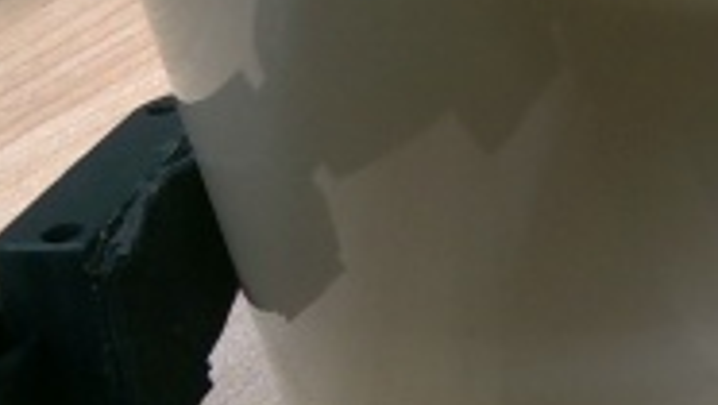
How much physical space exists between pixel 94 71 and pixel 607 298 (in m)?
0.14

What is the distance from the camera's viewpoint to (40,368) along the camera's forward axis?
0.08 metres

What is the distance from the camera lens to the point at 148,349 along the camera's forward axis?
8.0 centimetres

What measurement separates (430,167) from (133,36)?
0.14 metres

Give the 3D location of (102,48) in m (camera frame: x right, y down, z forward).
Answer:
(-0.049, -0.030, 0.171)

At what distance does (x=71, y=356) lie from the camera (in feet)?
0.25

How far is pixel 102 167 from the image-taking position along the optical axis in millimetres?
84

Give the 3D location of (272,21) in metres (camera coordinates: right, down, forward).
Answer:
(-0.004, -0.009, 0.043)

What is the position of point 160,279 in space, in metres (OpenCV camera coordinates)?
(-0.018, 0.007, 0.081)

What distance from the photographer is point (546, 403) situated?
2.44 inches

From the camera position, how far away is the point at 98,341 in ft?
0.25

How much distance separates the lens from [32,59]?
6.66 inches

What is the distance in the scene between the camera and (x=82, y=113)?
0.529 ft

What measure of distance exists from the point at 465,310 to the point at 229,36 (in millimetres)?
23

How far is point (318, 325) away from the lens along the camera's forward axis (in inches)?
2.69

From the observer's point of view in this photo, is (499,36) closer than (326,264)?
Yes
